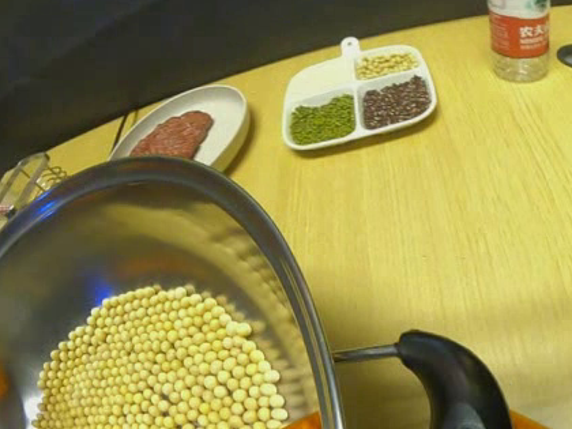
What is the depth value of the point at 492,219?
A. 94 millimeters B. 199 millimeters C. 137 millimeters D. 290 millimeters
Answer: D.
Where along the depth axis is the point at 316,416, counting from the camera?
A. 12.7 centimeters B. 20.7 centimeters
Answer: A.
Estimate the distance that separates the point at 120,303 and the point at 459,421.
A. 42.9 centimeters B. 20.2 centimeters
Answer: B.
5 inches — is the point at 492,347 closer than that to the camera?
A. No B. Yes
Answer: A.
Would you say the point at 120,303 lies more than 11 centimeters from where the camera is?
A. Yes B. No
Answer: A.
